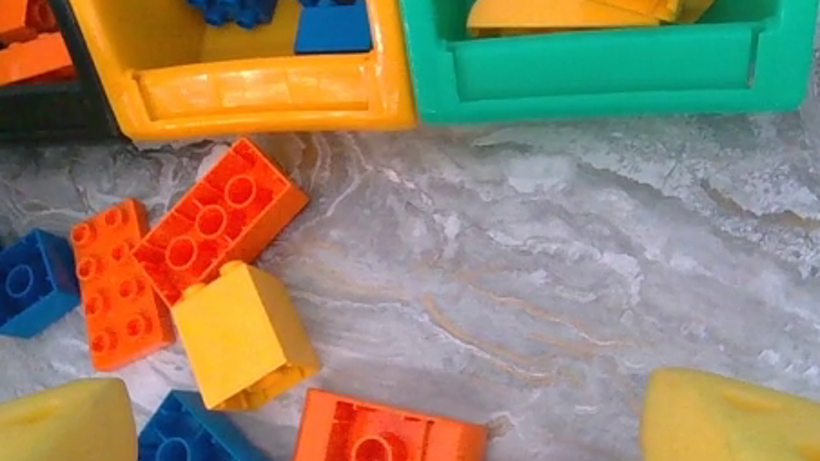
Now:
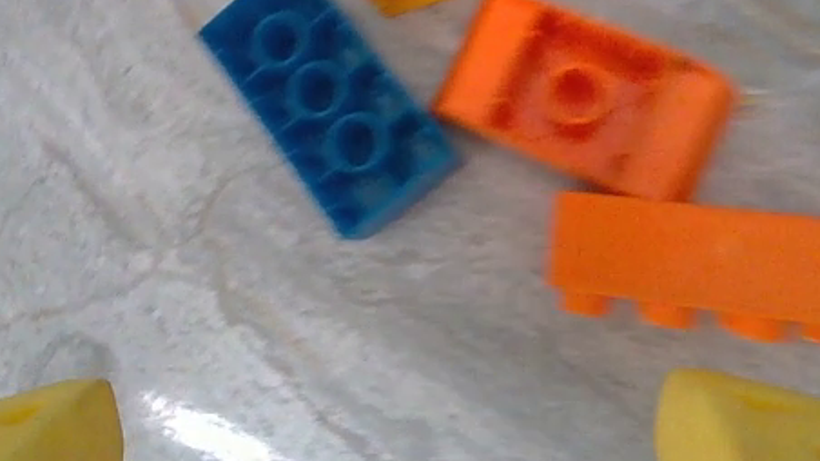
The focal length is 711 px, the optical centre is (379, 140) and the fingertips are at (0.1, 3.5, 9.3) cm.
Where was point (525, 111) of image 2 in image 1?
out of view
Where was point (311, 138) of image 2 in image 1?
out of view
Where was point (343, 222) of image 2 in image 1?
out of view
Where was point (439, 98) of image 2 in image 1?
out of view
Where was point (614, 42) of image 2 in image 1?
[390, 414]
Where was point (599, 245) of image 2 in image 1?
out of view
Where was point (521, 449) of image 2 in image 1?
out of view
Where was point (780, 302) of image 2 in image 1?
out of view
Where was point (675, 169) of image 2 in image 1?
out of view
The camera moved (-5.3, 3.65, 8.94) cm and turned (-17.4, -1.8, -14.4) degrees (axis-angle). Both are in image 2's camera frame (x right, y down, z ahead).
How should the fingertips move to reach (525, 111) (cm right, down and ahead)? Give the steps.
Match in image 1: out of view, so can't triangulate
Estimated depth ~ 15.6 cm
Right of the camera = (x - centre x) * depth / focal length = (525 - 379) * 15.6 / 711 = 3.2 cm
Down from the camera = (y - centre y) * depth / focal length = (111 - 140) * 15.6 / 711 = -0.6 cm
Offset = (right, down, depth) - fingertips = (3.2, -0.6, 15.6) - (0.1, 3.5, 9.3) = (3.1, -4.1, 6.3) cm
Between the fingers? no
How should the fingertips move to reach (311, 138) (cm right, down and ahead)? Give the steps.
Match in image 1: out of view, so can't triangulate
Estimated depth ~ 16.8 cm
Right of the camera = (x - centre x) * depth / focal length = (311 - 379) * 16.8 / 711 = -1.6 cm
Down from the camera = (y - centre y) * depth / focal length = (138 - 140) * 16.8 / 711 = 0.0 cm
Offset = (right, down, depth) - fingertips = (-1.6, 0.0, 16.8) - (0.1, 3.5, 9.3) = (-1.7, -3.5, 7.5) cm
Between the fingers? no
